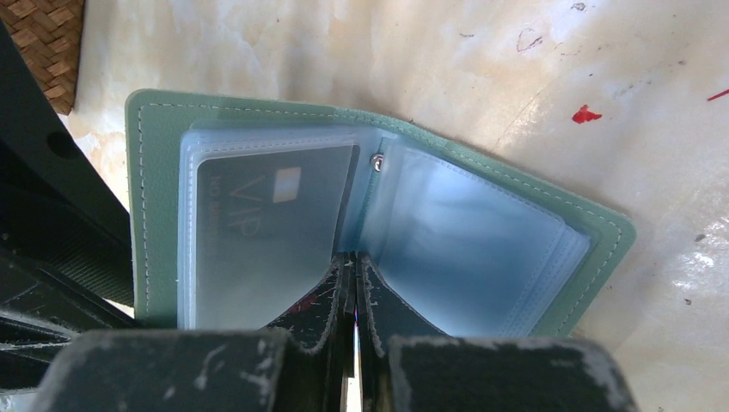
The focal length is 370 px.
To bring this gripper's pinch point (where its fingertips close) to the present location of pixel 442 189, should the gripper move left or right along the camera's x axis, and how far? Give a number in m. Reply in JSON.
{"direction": "right", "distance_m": 0.030}

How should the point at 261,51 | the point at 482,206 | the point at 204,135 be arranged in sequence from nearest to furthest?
the point at 204,135 < the point at 482,206 < the point at 261,51

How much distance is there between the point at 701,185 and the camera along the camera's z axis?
9.0cm

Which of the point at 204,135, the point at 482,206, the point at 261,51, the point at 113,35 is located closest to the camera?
the point at 204,135

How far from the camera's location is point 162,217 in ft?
0.310

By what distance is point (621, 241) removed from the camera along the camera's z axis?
3.99 inches

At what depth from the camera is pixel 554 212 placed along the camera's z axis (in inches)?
4.20

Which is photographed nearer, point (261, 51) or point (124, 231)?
point (124, 231)

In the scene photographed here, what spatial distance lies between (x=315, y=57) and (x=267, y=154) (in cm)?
6.2

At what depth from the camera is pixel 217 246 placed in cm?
10.1

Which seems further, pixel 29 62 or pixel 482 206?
pixel 29 62

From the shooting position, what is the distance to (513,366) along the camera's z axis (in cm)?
3.2

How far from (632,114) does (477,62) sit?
44 mm

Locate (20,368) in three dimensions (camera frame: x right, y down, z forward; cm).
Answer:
(-10.3, 4.8, 11.0)

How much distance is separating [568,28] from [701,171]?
0.048 metres

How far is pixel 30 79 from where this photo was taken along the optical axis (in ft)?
0.352

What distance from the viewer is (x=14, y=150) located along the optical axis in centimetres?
10.0

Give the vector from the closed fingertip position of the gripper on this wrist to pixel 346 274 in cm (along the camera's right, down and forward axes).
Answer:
(-0.2, 0.0, -3.4)

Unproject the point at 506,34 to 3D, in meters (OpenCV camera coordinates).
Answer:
(0.041, -0.050, 0.106)

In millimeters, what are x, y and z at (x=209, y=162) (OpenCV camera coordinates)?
(-37, -11, 89)

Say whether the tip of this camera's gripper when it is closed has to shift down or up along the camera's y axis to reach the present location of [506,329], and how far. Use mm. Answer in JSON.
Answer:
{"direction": "down", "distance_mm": 19}

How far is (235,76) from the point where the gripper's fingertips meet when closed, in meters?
0.101

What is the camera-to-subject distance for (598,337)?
112 mm

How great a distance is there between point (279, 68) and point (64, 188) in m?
0.088

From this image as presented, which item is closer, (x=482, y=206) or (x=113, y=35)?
(x=482, y=206)

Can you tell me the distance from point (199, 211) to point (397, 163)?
0.067 m

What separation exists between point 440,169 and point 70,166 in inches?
4.54
